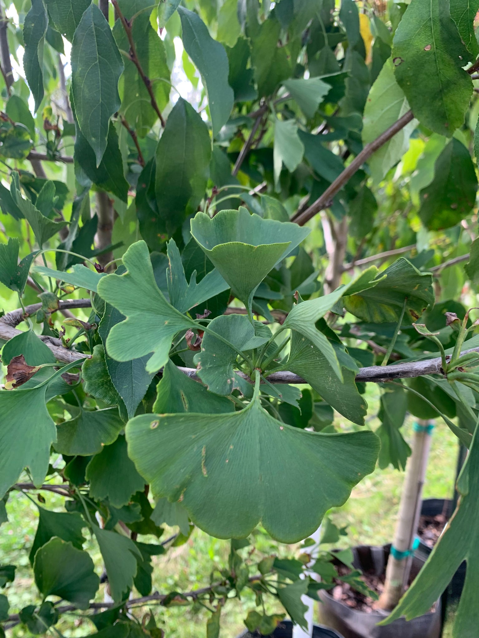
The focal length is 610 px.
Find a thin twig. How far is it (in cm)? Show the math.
Pixel: (351, 169)
Endpoints: (297, 223), (411, 111)
Size in the image = √((411 - 297)² + (223 - 111)²) = 160 px
Physical size ≈ 8.7 cm
Depth = focal length × physical size / size in the image = 610 × 8.7 / 160 = 33.2 cm
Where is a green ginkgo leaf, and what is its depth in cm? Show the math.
Pixel: (248, 469)
Endpoints: (129, 455), (371, 471)
Size in the image = √((371 - 129)² + (471 - 455)²) = 243 px
Physical size ≈ 8.2 cm
Depth = focal length × physical size / size in the image = 610 × 8.2 / 243 = 20.6 cm
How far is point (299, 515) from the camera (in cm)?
20.4
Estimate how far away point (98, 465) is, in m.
0.281
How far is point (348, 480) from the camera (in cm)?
20.8
